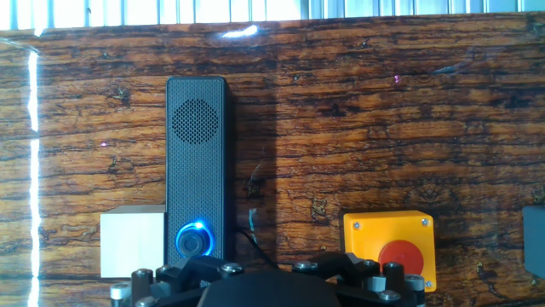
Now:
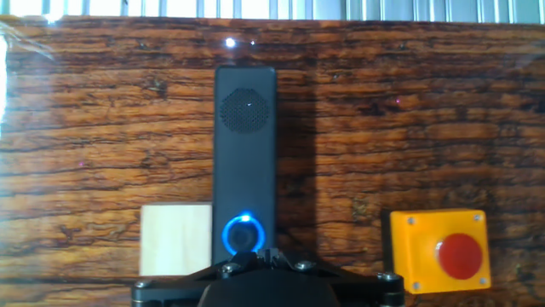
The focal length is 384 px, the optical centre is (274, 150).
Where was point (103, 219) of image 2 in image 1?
[76, 221]
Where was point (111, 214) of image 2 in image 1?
[82, 217]
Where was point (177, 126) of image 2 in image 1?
[141, 133]
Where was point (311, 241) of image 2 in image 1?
[271, 240]
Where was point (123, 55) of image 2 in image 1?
[88, 66]
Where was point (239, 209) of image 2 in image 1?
[191, 217]
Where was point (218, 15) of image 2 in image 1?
[178, 20]
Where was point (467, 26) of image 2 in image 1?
[435, 19]
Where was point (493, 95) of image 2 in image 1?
[460, 92]
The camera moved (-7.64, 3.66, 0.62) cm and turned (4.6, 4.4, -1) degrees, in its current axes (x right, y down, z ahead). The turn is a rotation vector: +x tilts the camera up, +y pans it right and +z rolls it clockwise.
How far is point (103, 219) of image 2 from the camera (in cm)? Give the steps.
In image 1: (76, 221)
Lens distortion: small
Corrected for the turn = (76, 221) rotated by (-4.6, -4.4, 1) degrees = (31, 253)
Disparity in x = 31 − 103 = -72 px
Pixels from centre = 31 − 274 = -243 px
Depth = (focal length × move right − pixels from centre × move ahead) ÷ disparity = (384 × (-7.64) − (-243) × 0.62) ÷ (-72) = (-2933.76 − (-150.66)) ÷ (-72) = -2783.1 ÷ (-72) = 38.7 cm
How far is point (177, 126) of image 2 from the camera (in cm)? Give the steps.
In image 1: (141, 133)
Lens distortion: small
Corrected for the turn = (141, 133) rotated by (-4.6, -4.4, 1) degrees = (107, 161)
Disparity in x = 107 − 177 = -70 px
Pixels from centre = 107 − 274 = -167 px
Depth = (focal length × move right − pixels from centre × move ahead) ÷ disparity = (384 × (-7.64) − (-167) × 0.62) ÷ (-70) = (-2933.76 − (-103.54)) ÷ (-70) = -2830.22 ÷ (-70) = 40.4 cm
